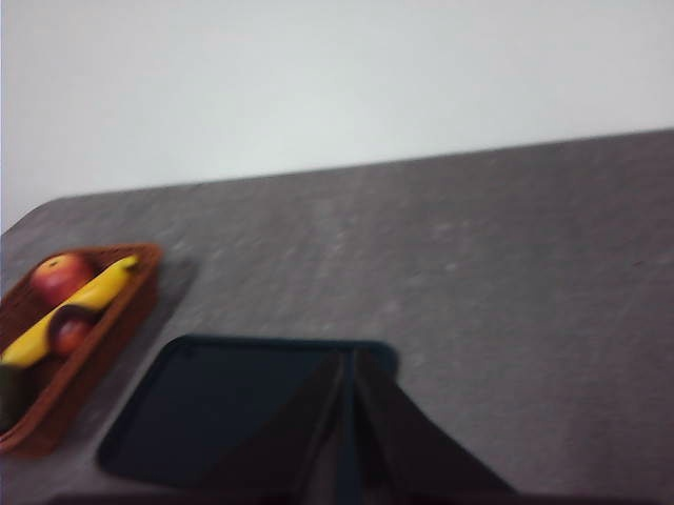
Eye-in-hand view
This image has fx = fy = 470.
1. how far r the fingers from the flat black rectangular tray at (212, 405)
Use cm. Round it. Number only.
38
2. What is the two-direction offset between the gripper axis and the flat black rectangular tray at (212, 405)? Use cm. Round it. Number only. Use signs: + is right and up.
-13, -23
